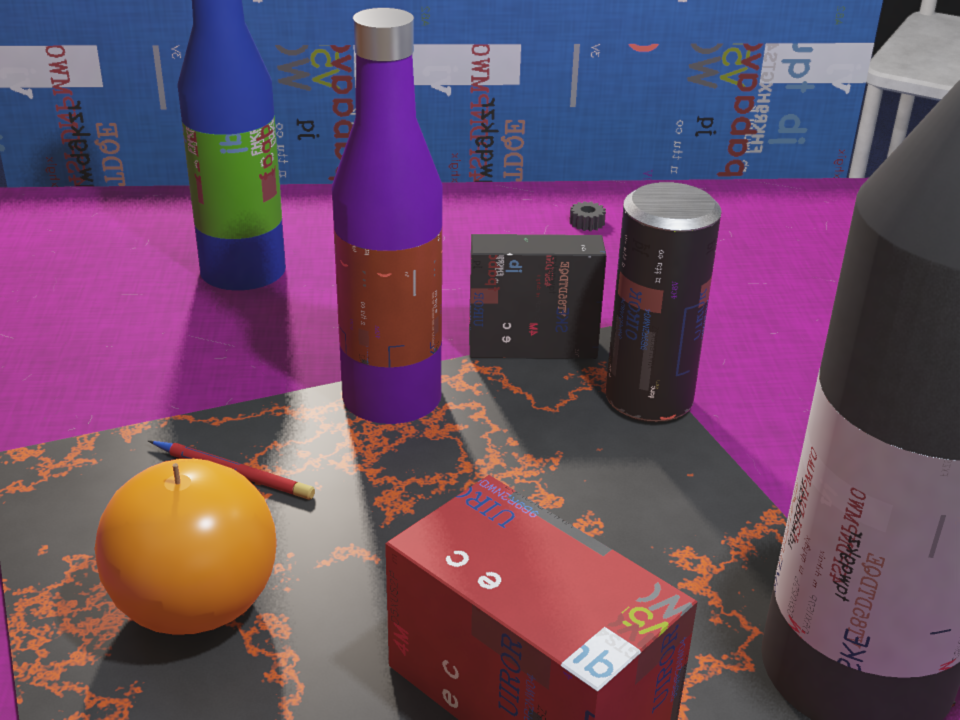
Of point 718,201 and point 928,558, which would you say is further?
point 718,201

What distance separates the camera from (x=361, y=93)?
2.053ft

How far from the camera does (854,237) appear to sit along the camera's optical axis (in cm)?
44.7

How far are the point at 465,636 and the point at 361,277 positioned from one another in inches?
9.16

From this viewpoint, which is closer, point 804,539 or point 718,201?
point 804,539

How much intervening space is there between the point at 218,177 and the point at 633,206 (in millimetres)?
289

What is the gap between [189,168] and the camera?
81.0cm

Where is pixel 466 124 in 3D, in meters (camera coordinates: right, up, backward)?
(-0.012, 0.209, -1.090)

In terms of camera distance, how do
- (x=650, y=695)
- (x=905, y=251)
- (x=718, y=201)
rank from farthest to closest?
(x=718, y=201) > (x=650, y=695) > (x=905, y=251)

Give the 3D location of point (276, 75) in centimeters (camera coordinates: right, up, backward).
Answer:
(-17.5, 24.4, -105.3)

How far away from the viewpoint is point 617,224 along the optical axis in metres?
0.94

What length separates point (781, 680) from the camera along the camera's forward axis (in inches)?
21.74

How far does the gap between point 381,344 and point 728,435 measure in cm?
21.0

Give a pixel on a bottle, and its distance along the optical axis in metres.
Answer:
(388, 235), 0.649 metres

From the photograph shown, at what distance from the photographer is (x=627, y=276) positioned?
2.228 feet

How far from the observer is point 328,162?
110.1 centimetres

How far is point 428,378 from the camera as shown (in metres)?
0.71

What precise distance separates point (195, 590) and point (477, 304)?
0.932 ft

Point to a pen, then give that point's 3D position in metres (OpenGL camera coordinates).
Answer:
(244, 469), at (-0.128, -0.060, -0.669)
